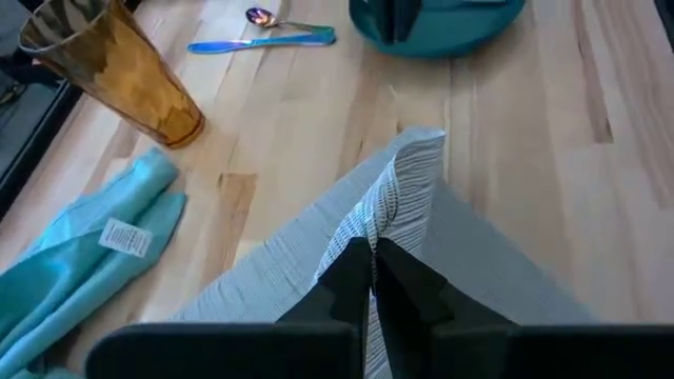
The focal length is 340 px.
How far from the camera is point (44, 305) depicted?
29.8 cm

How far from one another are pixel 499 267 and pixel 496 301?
0.091ft

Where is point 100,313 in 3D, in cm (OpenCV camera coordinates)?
(-23.0, 11.5, 32.4)

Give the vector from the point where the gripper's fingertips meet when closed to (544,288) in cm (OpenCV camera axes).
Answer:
(14.7, 5.4, 15.0)

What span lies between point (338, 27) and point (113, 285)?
1.313 ft

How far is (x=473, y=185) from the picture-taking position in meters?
0.315

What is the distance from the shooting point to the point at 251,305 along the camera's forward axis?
0.294 m

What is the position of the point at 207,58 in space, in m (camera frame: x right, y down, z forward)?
(-0.187, -0.192, 0.481)

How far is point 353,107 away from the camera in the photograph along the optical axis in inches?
15.45

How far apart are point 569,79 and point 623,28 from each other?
9.0 centimetres

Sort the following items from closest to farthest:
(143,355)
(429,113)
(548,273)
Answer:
(143,355) → (548,273) → (429,113)

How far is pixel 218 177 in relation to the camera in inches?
14.89

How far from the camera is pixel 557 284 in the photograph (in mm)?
260

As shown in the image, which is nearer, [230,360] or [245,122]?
[230,360]

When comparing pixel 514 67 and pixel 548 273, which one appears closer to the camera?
pixel 548 273

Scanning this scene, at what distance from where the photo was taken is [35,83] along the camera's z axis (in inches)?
21.07

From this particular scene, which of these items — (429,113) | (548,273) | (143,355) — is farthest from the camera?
(429,113)

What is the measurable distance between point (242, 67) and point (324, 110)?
0.475 feet

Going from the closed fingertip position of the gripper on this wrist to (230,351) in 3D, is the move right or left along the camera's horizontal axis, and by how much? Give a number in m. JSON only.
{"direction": "left", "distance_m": 0.021}

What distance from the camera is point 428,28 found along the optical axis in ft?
1.332

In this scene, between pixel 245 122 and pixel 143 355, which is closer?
pixel 143 355

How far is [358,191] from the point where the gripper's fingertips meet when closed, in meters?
0.220

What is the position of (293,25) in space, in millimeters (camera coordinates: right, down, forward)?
(-66, -237, 480)

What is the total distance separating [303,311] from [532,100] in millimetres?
367

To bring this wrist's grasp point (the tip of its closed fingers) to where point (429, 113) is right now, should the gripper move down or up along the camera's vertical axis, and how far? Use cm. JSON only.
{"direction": "up", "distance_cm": 10.5}

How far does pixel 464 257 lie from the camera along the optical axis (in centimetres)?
27.8

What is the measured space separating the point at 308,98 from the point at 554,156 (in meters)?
0.268
